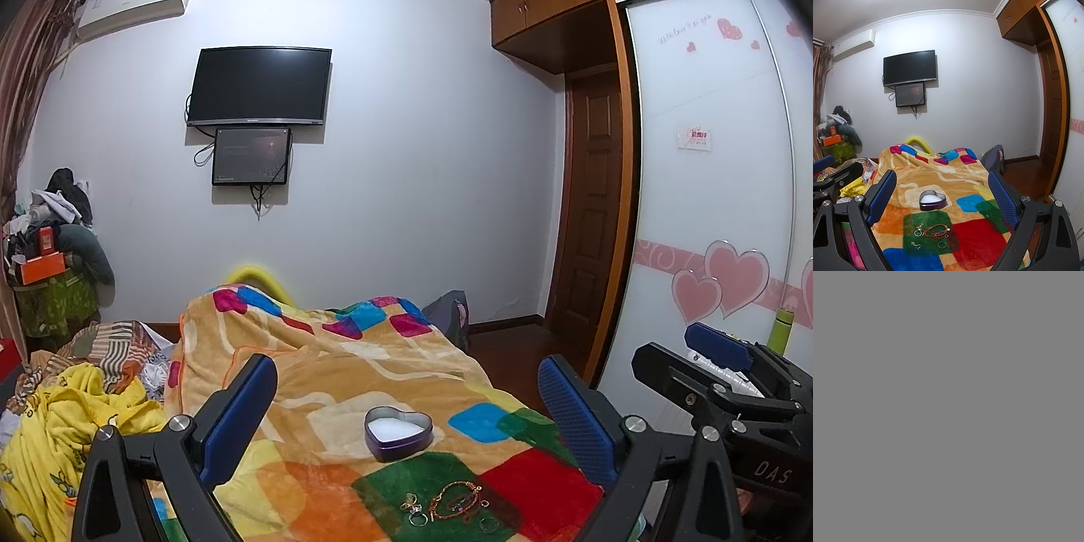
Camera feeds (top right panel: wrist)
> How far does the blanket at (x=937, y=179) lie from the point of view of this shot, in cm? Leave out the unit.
58.4
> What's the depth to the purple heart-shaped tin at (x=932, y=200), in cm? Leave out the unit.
42.6
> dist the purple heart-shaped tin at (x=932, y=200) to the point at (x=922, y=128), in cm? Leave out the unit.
135.8
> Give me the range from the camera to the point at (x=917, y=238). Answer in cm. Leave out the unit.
26.0
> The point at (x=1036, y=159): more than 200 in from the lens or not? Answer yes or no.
no
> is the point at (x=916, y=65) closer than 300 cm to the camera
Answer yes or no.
yes
